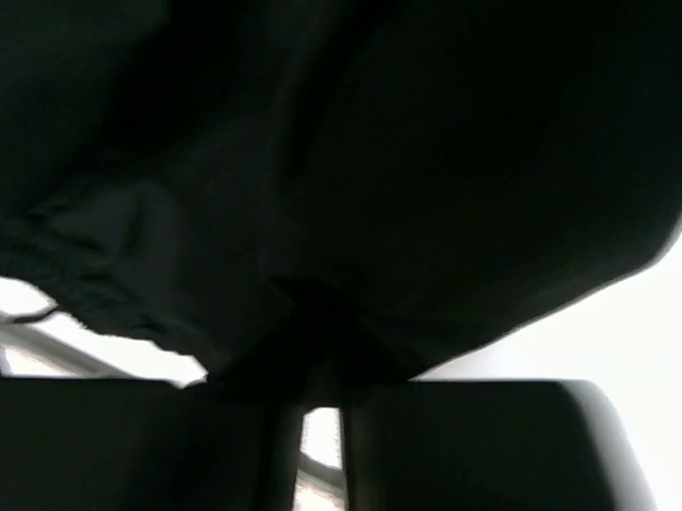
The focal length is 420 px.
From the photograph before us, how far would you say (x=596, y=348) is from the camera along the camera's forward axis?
0.522ft

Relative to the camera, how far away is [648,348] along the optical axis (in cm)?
15.3

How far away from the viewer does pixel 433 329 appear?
147mm

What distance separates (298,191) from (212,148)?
0.108 ft

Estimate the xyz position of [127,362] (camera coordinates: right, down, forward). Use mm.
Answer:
(-133, 63, 257)

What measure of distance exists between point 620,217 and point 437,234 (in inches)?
2.03

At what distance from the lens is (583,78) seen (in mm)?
103

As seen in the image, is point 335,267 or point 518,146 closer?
point 518,146

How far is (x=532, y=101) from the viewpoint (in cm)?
10.8

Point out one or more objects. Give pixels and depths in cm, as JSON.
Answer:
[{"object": "dark cloth", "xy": [373, 160], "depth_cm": 12.6}]

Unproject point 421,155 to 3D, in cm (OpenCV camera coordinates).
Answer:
(2.4, -3.1, 12.3)

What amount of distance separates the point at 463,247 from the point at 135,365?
0.22m

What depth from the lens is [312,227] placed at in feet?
0.46

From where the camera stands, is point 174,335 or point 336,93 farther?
point 174,335

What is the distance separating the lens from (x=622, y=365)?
0.16 m

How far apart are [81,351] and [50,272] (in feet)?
0.41

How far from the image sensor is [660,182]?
11.0cm

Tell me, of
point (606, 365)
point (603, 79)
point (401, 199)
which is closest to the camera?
point (603, 79)
